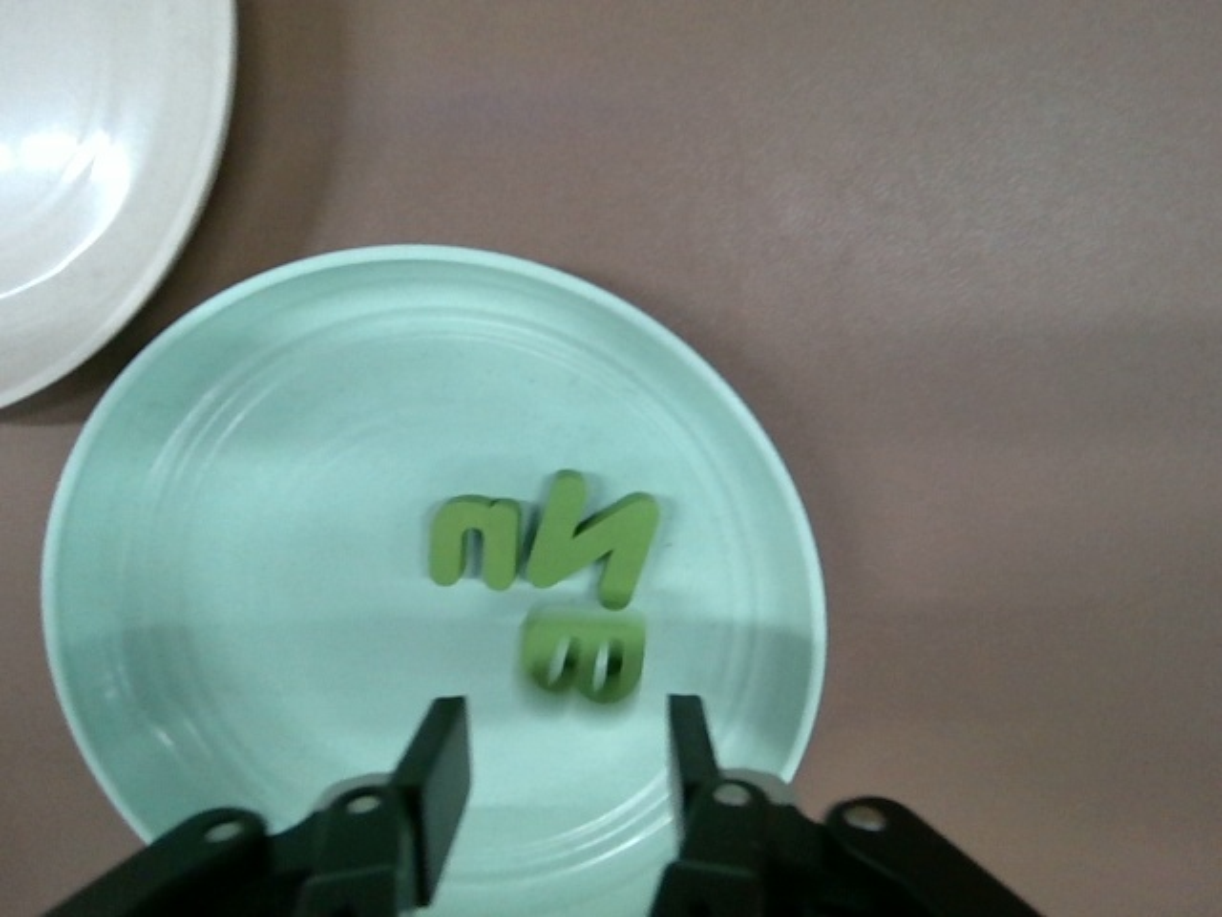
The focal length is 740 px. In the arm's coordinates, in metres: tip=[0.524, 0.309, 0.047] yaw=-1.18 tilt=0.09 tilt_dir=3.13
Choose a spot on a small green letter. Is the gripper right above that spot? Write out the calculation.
Small green letter: pixel (587, 650)
Where the gripper would land: (579, 647)
Error right in the picture ~ 0.002 m
Error up in the picture ~ -0.001 m
Picture right, in the arm's axes = (cos(yaw), sin(yaw)) = (cos(-1.18), sin(-1.18)) = (0.381, -0.925)
Picture up, in the arm's axes = (-sin(yaw), cos(yaw)) = (0.925, 0.381)
Move = error right * picture right + error up * picture up = 0.002 * (0.381, -0.925) + (-0.001) * (0.925, 0.381) = (0.000, -0.002) m
Goal = tip + move = (0.524, 0.309) + (0.000, -0.002) = (0.524, 0.307) m
Distance to move = sqrt(0.000**2 + (-0.002)**2) = 0.002 m
Lined up (within 0.02 m)? 0.002 < 0.02, so yes
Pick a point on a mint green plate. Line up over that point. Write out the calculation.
Mint green plate: pixel (256, 639)
Where the gripper would land: (579, 647)
Error right in the picture ~ -0.095 m
Error up in the picture ~ -0.001 m
Picture right, in the arm's axes = (cos(yaw), sin(yaw)) = (cos(-1.18), sin(-1.18)) = (0.381, -0.925)
Picture up, in the arm's axes = (-sin(yaw), cos(yaw)) = (0.925, 0.381)
Move = error right * picture right + error up * picture up = -0.095 * (0.381, -0.925) + (-0.001) * (0.925, 0.381) = (-0.037, 0.087) m
Goal = tip + move = (0.524, 0.309) + (-0.037, 0.087) = (0.487, 0.396) m
Distance to move = sqrt((-0.037)**2 + 0.087**2) = 0.095 m
Lined up already (within 0.02 m)? 0.095 >= 0.02, so no
